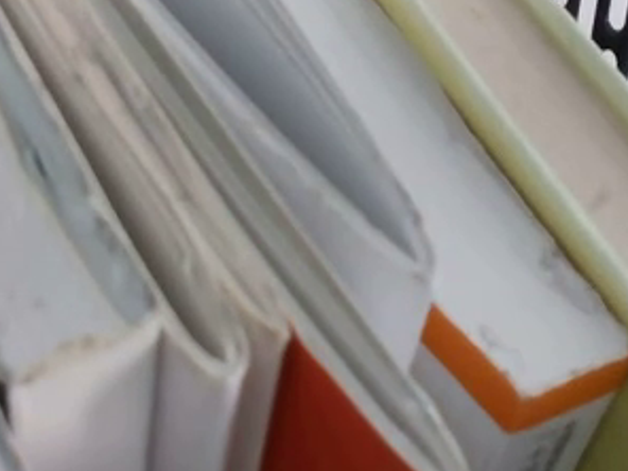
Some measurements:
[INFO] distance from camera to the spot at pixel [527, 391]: 13.7 cm
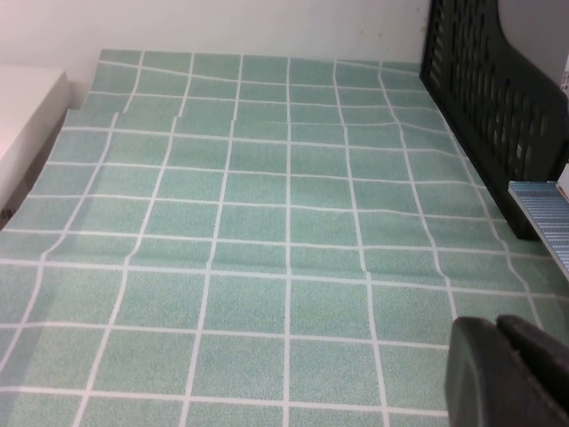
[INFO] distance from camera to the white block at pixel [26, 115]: 48.1 cm
